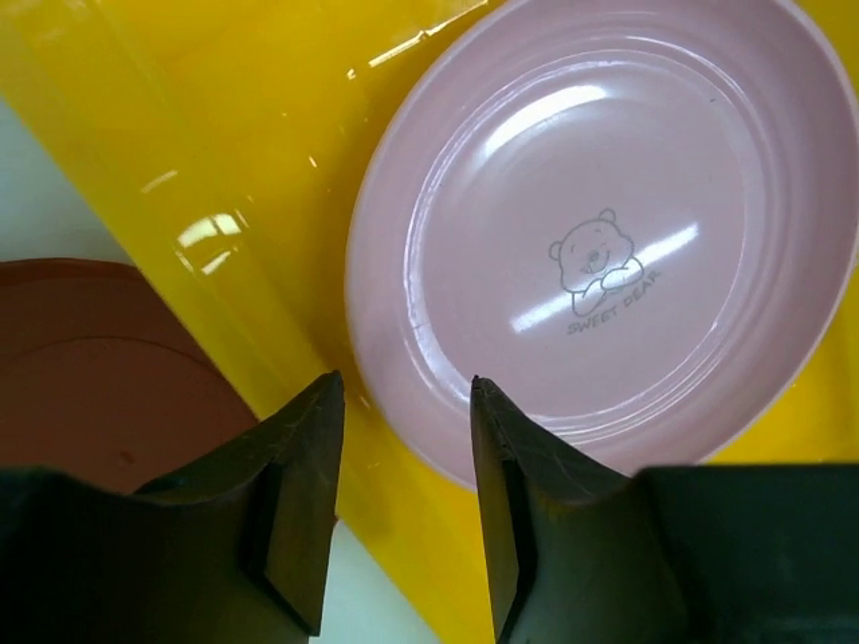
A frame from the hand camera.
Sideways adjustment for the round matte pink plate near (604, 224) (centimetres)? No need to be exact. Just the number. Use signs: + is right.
7
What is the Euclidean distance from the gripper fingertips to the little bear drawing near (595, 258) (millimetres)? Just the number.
96
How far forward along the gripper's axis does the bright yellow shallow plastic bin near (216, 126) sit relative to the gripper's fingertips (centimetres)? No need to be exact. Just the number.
7
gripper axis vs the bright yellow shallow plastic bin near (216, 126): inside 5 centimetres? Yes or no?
no
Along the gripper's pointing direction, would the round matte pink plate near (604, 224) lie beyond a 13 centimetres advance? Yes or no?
no
